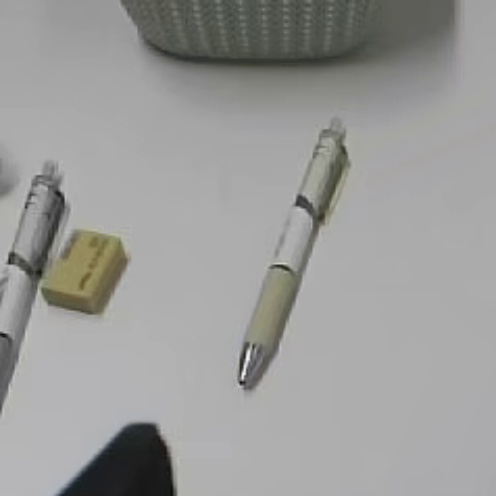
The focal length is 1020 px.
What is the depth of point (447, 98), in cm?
48.7
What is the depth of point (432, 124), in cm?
47.6
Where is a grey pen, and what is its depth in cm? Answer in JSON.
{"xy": [42, 215], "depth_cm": 42.3}
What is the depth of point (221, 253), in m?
0.425
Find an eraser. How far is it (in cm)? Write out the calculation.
Position in the image: (80, 282)
Opposite edges: (67, 307), (104, 234)
Size in the image = √((104 − 67)² + (307 − 234)²) = 82 px
Actual size ≈ 3.3 cm
Depth = focal length × actual size ÷ size in the image = 1020 × 3.3 ÷ 82 = 41.0 cm
